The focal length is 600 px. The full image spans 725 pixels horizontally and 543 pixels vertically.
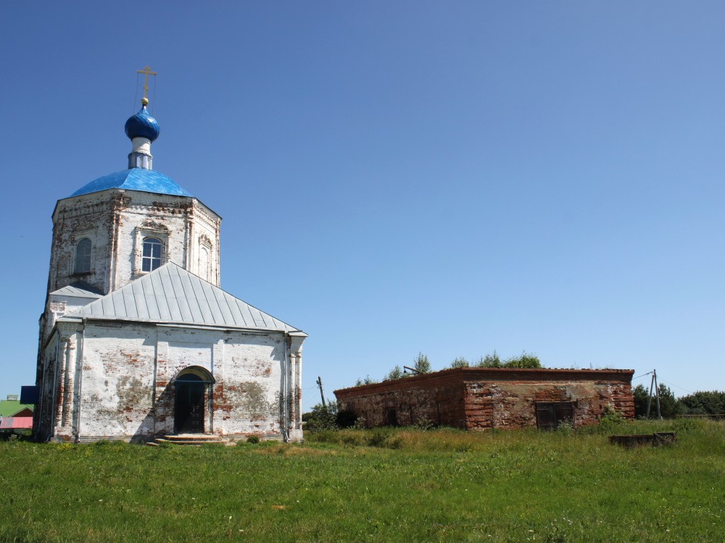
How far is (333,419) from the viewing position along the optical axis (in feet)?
80.4

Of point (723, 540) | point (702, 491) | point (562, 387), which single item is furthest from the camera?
point (562, 387)

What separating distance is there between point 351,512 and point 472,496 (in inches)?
73.7

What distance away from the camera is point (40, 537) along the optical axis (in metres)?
5.63

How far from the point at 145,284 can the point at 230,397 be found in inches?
184

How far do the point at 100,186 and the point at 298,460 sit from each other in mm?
15793

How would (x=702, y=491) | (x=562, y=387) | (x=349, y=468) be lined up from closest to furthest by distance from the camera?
(x=702, y=491) < (x=349, y=468) < (x=562, y=387)

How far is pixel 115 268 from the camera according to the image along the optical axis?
21.5 meters

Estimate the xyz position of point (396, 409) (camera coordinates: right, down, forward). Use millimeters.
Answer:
(1236, 4974, 21559)

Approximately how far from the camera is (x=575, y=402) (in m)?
19.4

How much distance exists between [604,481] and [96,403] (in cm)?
1309

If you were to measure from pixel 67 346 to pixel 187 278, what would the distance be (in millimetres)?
4955

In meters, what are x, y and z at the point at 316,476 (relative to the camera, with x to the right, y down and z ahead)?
(-0.74, 3.29, 9.56)

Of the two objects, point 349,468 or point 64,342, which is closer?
point 349,468

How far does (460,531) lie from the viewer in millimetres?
6353

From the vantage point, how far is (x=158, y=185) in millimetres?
23443

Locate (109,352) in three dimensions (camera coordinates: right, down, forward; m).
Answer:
(-7.14, 2.30, 16.79)

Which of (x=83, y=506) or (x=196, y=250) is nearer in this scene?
(x=83, y=506)

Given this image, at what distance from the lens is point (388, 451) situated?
14.7 m

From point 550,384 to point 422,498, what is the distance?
12.6 metres

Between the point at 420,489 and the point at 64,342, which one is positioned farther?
the point at 64,342

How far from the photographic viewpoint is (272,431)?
1818 cm

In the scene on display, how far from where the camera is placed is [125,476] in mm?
9201
